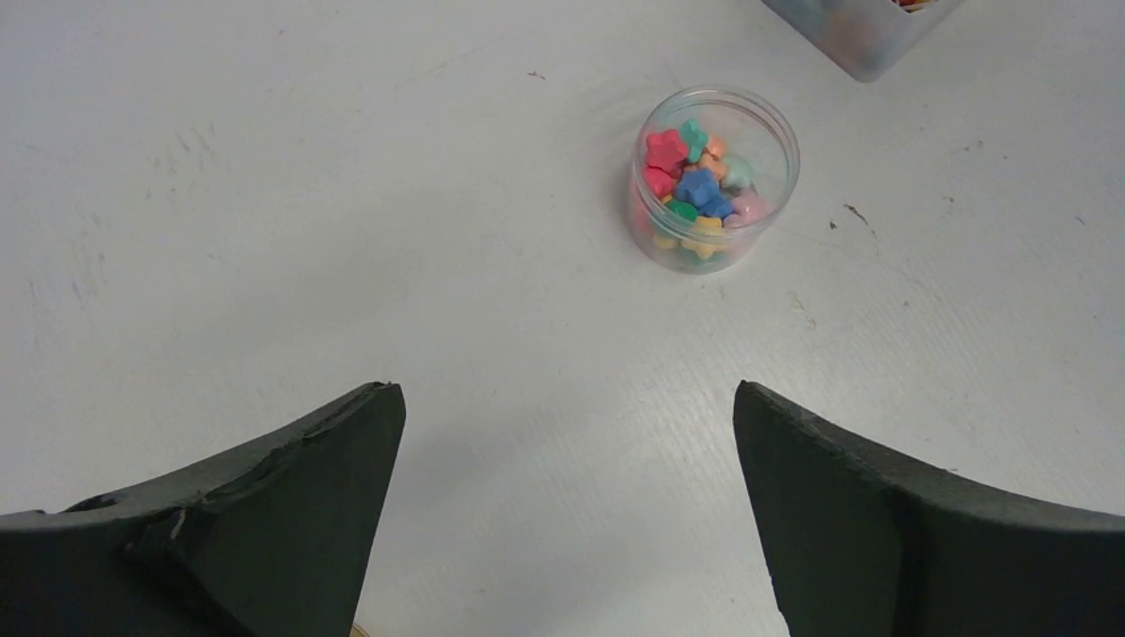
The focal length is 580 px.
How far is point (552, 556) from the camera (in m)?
0.30
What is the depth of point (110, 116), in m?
0.38
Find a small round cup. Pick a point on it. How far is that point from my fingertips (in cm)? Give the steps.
Where the fingertips would meet: at (564, 396), depth ≈ 14.9 cm
Small round cup: at (736, 116), depth ≈ 30.2 cm
Ahead = object depth - fingertip depth = 30.2 - 14.9 = 15.3 cm
Right of the fingertips ≈ 8.9 cm
Down from the fingertips ≈ -12.8 cm
Straight-line distance = √(ahead² + right² + down²) = √(15.3² + 8.9² + (-12.8)²) = 21.8 cm
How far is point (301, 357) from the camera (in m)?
0.34
